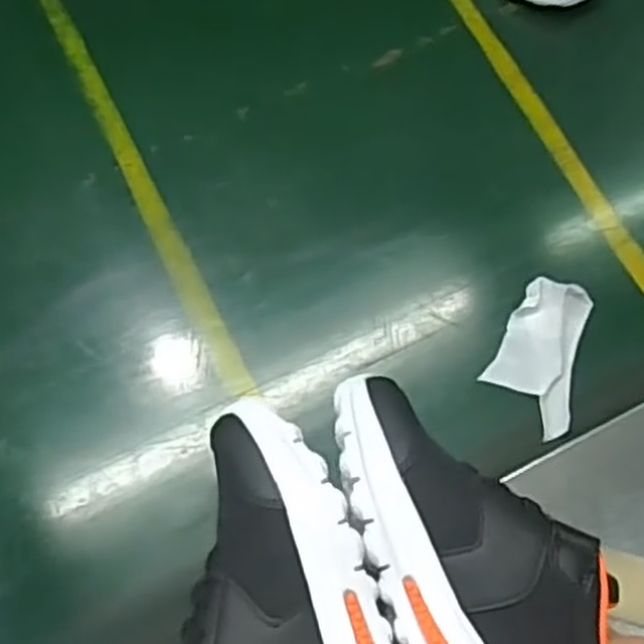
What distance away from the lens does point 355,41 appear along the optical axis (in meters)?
0.781

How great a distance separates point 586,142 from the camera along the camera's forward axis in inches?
30.73

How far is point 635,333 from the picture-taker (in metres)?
0.659

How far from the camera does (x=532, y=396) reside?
638 mm

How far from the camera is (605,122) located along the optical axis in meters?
0.784

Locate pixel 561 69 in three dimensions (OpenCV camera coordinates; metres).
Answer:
(0.237, -0.244, 0.792)

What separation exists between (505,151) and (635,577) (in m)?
0.382

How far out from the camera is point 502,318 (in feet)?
2.192

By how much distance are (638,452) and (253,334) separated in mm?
319

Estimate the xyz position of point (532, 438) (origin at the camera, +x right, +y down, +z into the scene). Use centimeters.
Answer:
(17.0, 9.4, 62.8)

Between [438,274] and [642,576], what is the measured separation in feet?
0.958

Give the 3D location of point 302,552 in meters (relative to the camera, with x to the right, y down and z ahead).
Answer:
(-0.008, 0.102, 0.348)

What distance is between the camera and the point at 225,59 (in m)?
0.781

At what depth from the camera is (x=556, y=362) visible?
25.36 inches

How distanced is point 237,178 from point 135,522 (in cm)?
30.7

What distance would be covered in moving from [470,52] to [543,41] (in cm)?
8.5

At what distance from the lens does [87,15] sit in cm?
79.8
